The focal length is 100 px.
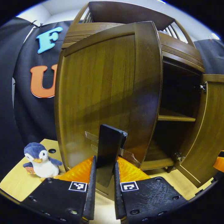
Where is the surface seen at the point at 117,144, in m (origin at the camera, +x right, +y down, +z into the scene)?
(0.006, 0.040, 0.102)

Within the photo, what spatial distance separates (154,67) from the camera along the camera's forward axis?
10.0 cm

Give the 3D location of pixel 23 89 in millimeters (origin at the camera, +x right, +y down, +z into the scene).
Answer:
(-668, -196, 510)

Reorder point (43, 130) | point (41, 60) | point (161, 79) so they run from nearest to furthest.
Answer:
1. point (161, 79)
2. point (41, 60)
3. point (43, 130)

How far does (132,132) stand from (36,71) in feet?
2.609

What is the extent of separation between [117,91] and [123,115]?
40 millimetres

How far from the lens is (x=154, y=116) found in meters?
0.110

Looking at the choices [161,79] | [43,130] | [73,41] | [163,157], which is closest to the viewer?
[161,79]

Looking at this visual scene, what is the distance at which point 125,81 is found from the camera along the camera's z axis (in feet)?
0.418

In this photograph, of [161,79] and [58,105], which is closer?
[161,79]

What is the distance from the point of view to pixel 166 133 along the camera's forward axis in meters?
0.557

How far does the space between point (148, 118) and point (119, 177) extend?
0.083 meters

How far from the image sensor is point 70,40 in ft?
0.673

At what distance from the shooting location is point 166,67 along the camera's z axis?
0.316 metres

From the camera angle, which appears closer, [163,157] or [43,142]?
[163,157]

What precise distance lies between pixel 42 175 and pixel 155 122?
0.465 meters

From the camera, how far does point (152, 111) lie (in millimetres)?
111

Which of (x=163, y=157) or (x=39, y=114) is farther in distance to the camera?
(x=39, y=114)

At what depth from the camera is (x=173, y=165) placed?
0.381 meters

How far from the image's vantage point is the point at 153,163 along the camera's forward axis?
0.393 m

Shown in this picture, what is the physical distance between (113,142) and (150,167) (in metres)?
0.404

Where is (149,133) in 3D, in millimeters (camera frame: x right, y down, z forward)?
(48, 31, 116)

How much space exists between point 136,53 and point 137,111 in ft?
0.289
